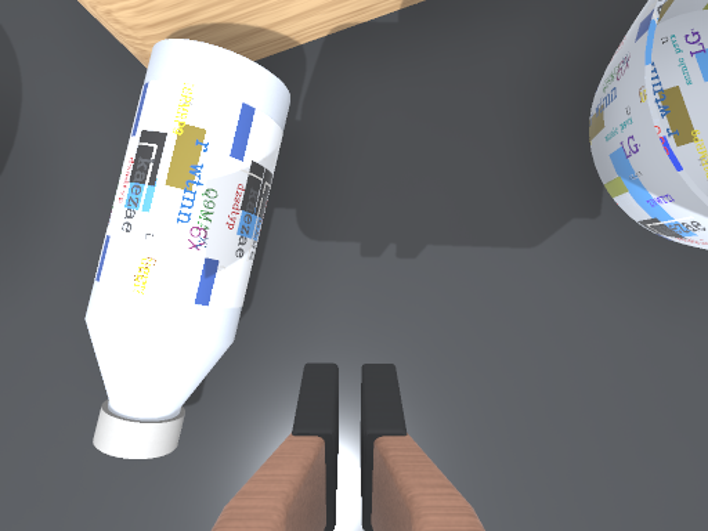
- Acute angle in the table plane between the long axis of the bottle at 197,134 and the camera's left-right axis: 77°
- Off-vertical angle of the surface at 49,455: 90°
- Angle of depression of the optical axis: 86°
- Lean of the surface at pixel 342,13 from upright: 0°
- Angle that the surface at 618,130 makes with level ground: 81°
